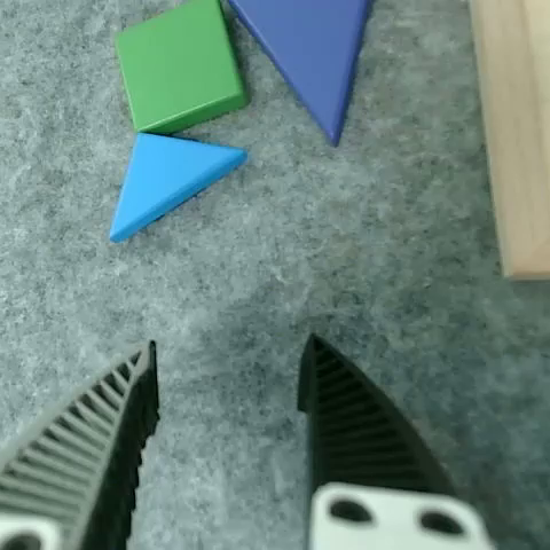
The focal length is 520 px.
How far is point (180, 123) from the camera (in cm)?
15.4
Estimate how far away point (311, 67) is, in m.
0.144
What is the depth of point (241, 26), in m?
0.159
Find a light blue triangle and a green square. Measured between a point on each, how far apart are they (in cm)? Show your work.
Light blue triangle: at (165, 179), depth ~ 14.8 cm
Green square: at (181, 64), depth ~ 15.1 cm
Offset across the image ~ 3.4 cm
Depth offset = 15.1 - 14.8 = 0.3 cm
Distance = sqrt(offset across the image**2 + depth offset**2) = sqrt(3.4**2 + 0.3**2) = 3.4 cm
